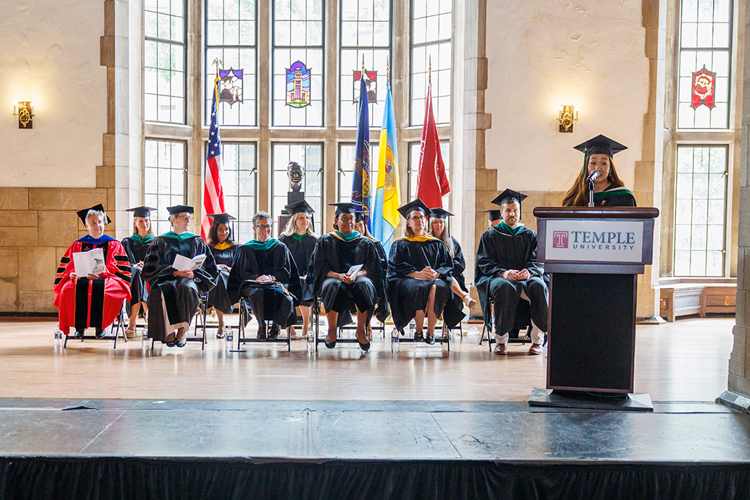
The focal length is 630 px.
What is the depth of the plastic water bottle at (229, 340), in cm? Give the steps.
Edge pixels: (229, 325), (228, 352)
Actual span ≈ 25.3 cm
Span in the image = √((229 - 228)² + (352 - 325)²) = 27 px
Depth = focal length · actual span / span in the image = 630 · 25.3 / 27 = 590.3 cm
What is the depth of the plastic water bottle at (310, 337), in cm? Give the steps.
Edge pixels: (309, 327), (310, 352)
Actual span ≈ 23.1 cm
Span in the image = √((310 - 309)² + (352 - 327)²) = 25 px
Depth = focal length · actual span / span in the image = 630 · 23.1 / 25 = 582.1 cm
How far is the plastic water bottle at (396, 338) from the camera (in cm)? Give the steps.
Edge pixels: (395, 328), (395, 352)
Actual span ≈ 21.9 cm
Span in the image = 352 - 328 = 24 px
Depth = focal length · actual span / span in the image = 630 · 21.9 / 24 = 574.9 cm
